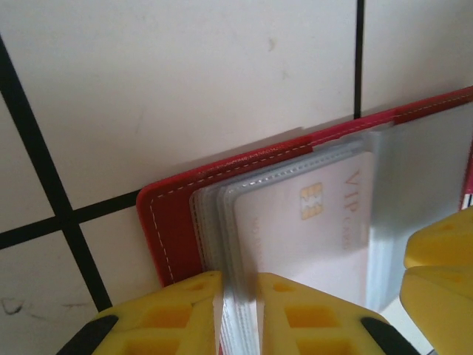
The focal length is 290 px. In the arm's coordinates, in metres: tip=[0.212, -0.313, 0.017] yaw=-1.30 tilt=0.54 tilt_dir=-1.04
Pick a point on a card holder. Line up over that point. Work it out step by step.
Card holder: pixel (174, 237)
Spot straight below the gripper: (239, 285)
Offset right in the image ~ -0.018 m
Offset up in the image ~ 0.020 m
Image right, in the arm's axes = (cos(yaw), sin(yaw)) = (cos(-1.30), sin(-1.30)) = (0.267, -0.964)
Image up, in the arm's axes = (-sin(yaw), cos(yaw)) = (0.964, 0.267)
Move = offset right * image right + offset up * image up = -0.018 * (0.267, -0.964) + 0.020 * (0.964, 0.267) = (0.014, 0.023) m
New position = tip + move = (0.212, -0.313) + (0.014, 0.023) = (0.226, -0.290) m
Length of the move = sqrt(0.014**2 + 0.023**2) = 0.027 m
Already lined up (within 0.02 m)? 0.027 >= 0.02, so no
